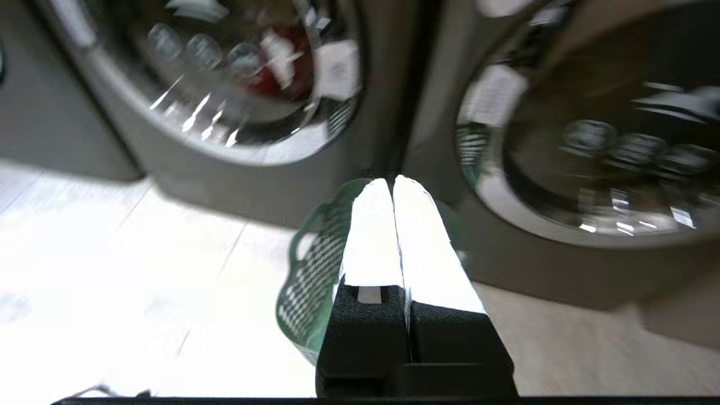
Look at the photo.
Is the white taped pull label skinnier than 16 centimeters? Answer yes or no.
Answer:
yes
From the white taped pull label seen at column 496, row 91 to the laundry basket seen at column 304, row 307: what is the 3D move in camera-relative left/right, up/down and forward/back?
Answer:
left by 30.4 centimeters, then down by 36.0 centimeters, then forward by 18.5 centimeters
